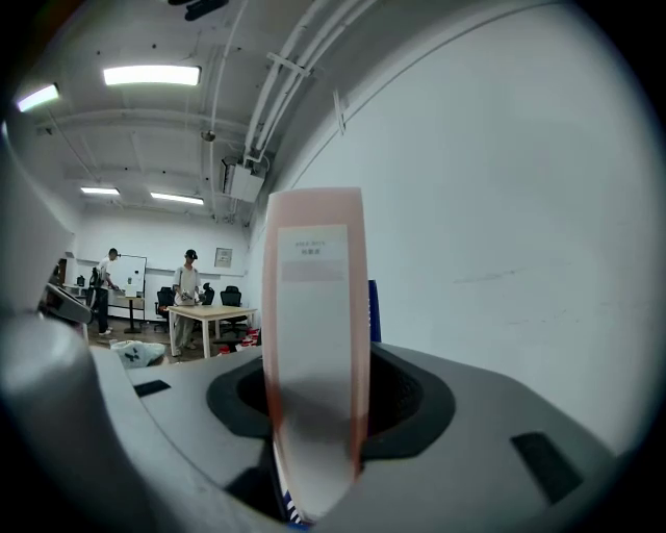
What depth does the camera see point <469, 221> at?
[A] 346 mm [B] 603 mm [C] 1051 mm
[A] 346 mm

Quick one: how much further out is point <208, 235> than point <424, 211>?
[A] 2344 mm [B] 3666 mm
[B] 3666 mm

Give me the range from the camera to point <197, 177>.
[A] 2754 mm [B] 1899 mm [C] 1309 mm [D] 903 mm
[A] 2754 mm

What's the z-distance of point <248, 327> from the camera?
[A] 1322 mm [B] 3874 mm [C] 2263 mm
[B] 3874 mm

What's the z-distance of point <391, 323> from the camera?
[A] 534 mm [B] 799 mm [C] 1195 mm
[A] 534 mm

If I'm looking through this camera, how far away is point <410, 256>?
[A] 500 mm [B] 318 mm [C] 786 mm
[A] 500 mm

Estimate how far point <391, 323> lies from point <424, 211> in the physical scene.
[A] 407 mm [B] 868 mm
[A] 407 mm

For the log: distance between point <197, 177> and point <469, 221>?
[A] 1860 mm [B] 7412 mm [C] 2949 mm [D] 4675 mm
[D] 4675 mm

